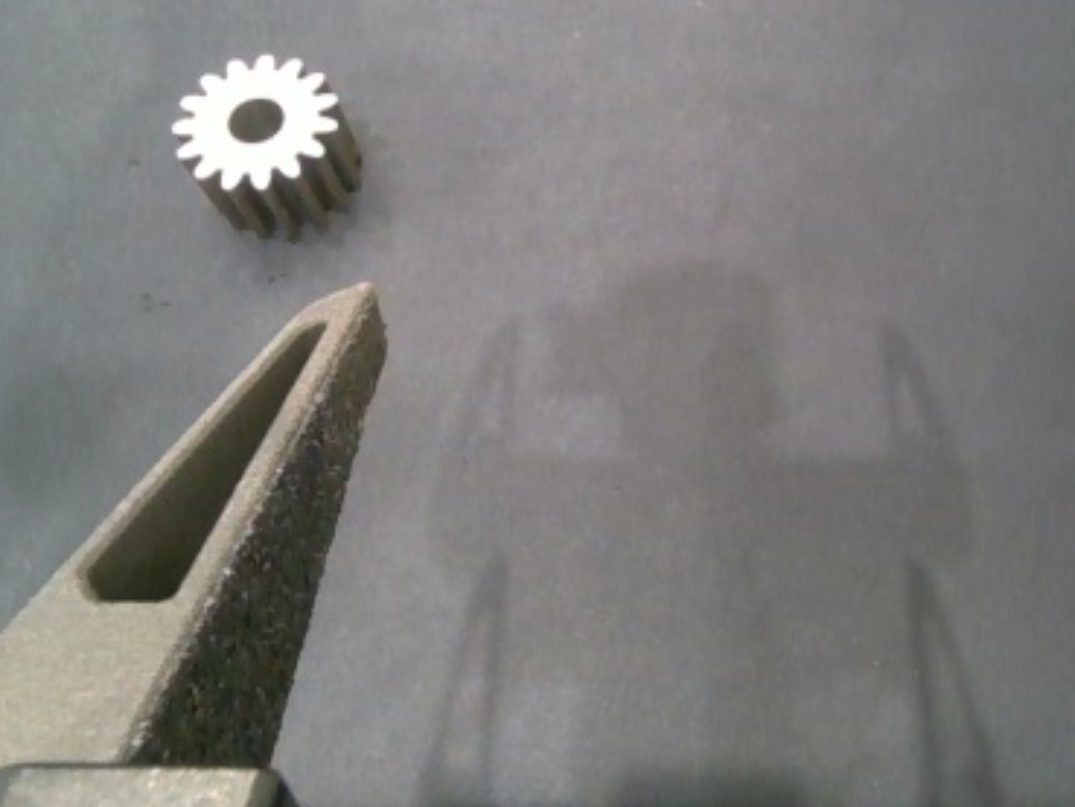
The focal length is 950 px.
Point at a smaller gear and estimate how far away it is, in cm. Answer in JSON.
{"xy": [266, 138], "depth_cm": 25.0}
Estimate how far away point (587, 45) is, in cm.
28.3
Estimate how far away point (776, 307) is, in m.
0.251
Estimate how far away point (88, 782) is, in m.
0.062
